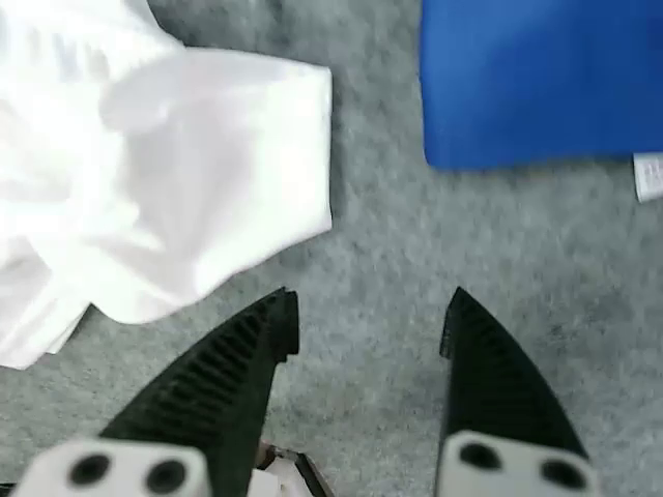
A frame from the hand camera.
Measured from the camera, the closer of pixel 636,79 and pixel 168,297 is pixel 636,79.
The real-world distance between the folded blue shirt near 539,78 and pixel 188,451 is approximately 0.162 m.
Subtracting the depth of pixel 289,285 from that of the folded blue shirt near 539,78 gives -0.055 m.
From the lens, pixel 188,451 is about 0.077 m away.
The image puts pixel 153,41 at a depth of 0.179 m.
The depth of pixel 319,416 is 0.249 m.
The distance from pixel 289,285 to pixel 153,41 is 0.116 m.
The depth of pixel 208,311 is 0.229 m.
